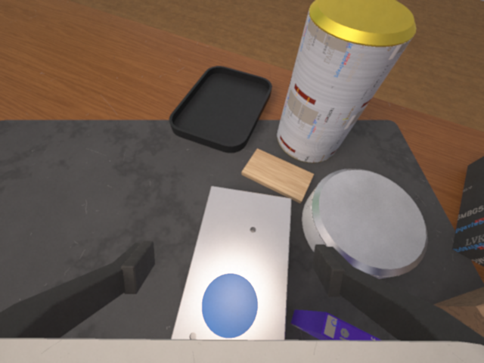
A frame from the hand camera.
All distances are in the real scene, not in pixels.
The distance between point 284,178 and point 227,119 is 98 mm.
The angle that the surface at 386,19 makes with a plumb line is 90 deg.
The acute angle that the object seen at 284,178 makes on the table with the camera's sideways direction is 29 deg.
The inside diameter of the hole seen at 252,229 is 5 mm.
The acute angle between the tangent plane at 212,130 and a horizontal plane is 0 deg.
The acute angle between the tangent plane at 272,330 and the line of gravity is 90 deg.
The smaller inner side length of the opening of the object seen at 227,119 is 83 mm.
